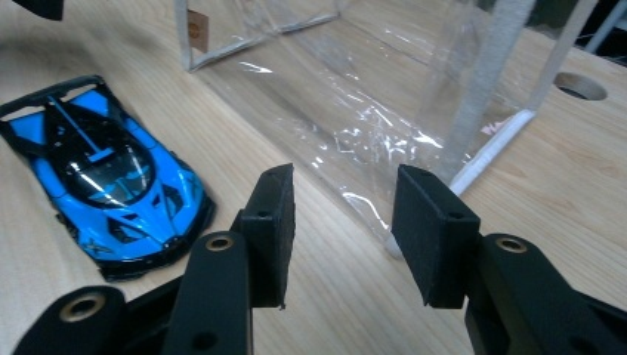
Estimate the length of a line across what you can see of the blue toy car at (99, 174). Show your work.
Physical size ≈ 6.2 cm
Edges: (57, 207), (150, 135)
Size in pixels = √((150 − 57)² + (207 − 135)²) = 118 px
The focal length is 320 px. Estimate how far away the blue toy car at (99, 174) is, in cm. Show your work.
Depth = focal length × physical size ÷ size in pixels = 320 × 6.2 ÷ 118 = 16.8 cm
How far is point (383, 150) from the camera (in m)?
0.24
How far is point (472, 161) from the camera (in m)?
0.23
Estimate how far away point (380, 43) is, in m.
0.35
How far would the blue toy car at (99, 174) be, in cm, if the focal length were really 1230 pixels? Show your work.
Depth = focal length × physical size ÷ size in pixels = 1230 × 6.2 ÷ 118 = 64.6 cm
